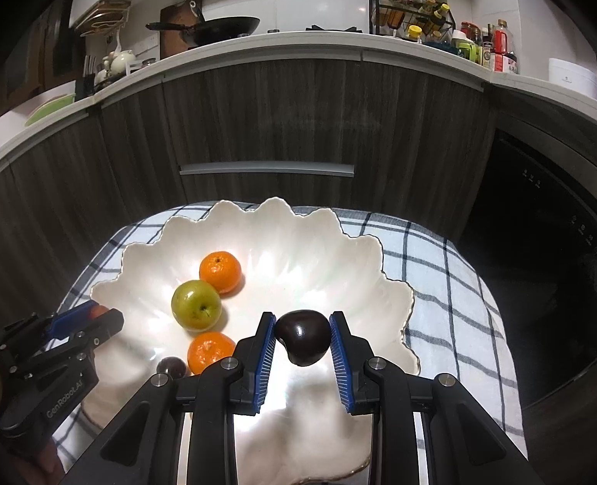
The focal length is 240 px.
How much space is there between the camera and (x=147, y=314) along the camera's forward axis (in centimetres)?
20.4

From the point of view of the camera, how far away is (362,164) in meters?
0.640

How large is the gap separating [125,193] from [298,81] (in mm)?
837

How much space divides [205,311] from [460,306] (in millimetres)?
262

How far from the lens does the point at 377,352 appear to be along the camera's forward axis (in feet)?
0.503

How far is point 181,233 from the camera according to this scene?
250 mm

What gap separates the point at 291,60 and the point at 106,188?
2.820 feet

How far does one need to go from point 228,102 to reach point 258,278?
56.2 centimetres

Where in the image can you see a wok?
(218, 28)

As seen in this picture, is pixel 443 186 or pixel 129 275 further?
pixel 443 186

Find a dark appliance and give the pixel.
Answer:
(548, 258)

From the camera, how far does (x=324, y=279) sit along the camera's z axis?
0.233 m

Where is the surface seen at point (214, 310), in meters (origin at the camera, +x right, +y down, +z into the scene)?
(-0.075, 0.059, 0.194)

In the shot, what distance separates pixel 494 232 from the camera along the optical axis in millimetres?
485

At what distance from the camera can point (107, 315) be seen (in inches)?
4.95

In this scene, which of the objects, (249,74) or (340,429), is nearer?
(340,429)

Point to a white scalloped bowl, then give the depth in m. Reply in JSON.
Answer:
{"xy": [283, 228], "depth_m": 0.262}

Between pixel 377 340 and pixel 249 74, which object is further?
pixel 249 74

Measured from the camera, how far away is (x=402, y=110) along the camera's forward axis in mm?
515

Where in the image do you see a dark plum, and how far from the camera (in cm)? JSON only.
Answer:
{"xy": [303, 337], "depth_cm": 10.4}

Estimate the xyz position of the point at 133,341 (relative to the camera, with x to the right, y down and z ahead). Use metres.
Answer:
(-0.161, 0.093, 0.175)
